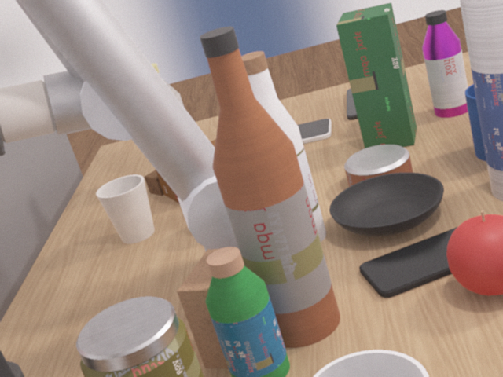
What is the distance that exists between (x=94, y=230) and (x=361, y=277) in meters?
0.467

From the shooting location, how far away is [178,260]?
969 mm

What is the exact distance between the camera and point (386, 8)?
1.049 metres

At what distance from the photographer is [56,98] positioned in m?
0.743

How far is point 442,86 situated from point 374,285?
453 millimetres

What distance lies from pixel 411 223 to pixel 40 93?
1.344ft

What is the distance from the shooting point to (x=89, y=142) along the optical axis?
467.9 centimetres

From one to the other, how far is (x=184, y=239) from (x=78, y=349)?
44.2cm

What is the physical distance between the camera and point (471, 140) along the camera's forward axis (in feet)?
3.463

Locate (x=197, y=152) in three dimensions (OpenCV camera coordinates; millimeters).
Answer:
(-53, -35, 766)

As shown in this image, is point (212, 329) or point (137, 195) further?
point (137, 195)

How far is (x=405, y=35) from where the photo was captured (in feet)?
16.088

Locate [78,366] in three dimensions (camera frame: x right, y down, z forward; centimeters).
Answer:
(-18.0, 18.6, 81.1)

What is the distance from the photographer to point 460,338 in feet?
2.241

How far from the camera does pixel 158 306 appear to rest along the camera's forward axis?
60.7cm

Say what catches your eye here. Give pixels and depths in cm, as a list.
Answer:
- jar (137, 342): 56.8 cm
- can (377, 162): 98.5 cm

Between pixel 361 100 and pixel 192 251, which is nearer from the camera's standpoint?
pixel 192 251

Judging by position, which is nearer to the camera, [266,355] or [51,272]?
[266,355]
